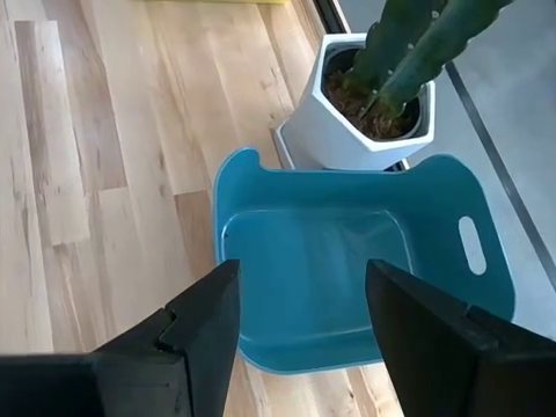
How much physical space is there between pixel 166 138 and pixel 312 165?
0.17 meters

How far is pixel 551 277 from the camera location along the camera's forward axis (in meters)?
1.61

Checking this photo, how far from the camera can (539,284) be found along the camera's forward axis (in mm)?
1577

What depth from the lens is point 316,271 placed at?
42.4 centimetres

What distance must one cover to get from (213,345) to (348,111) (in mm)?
321

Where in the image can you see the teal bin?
(361, 266)

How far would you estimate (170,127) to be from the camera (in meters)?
0.44

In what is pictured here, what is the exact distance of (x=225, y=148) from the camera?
1.477 ft

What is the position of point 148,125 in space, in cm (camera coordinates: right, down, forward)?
(-15.0, -9.6, 43.3)

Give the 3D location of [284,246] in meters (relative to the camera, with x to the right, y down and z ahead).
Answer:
(0.007, 0.042, 0.424)

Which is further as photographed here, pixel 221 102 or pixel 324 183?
pixel 221 102

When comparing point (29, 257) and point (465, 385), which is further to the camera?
point (29, 257)

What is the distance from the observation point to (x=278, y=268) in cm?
41.2

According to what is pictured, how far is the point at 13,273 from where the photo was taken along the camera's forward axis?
340 mm

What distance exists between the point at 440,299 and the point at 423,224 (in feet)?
1.30

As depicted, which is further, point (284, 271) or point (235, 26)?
point (235, 26)

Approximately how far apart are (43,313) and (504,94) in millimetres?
2270

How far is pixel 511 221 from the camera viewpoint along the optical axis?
1661 millimetres
